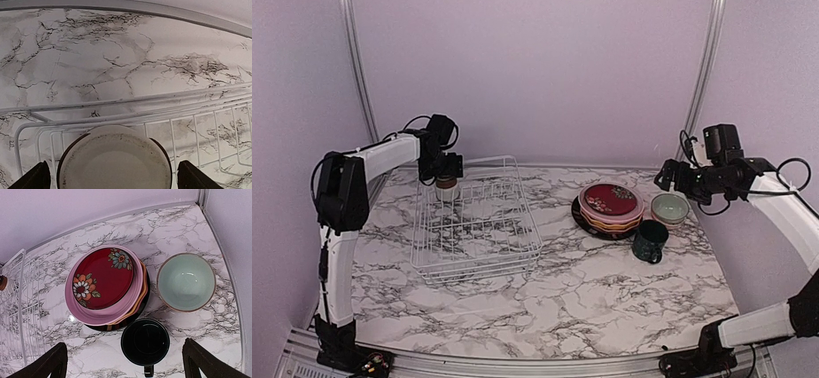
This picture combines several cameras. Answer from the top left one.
Robot, how far up or down in your own frame do you need to shift to line up with the cup at column 114, row 167 (metres)? Return JSON. Count down as positive. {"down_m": -0.011}
Looking down the gripper's axis, how far ahead of the tips is the rack at column 98, row 109 (metres)? Return JSON. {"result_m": 0.109}
Give me the range from the camera to the cup at column 114, row 167. [metres] Return JSON. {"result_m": 0.085}
need to line the fingers up with the rack at column 98, row 109, which way, left or right? Return JSON. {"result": "left"}
